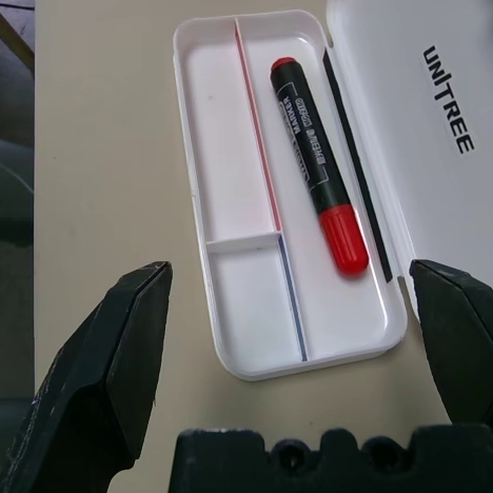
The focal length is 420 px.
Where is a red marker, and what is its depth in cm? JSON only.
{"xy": [314, 155], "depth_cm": 20.6}
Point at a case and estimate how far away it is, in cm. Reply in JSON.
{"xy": [461, 126], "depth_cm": 16.8}
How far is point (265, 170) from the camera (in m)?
0.212
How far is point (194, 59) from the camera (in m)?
0.237
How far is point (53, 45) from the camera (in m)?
0.235
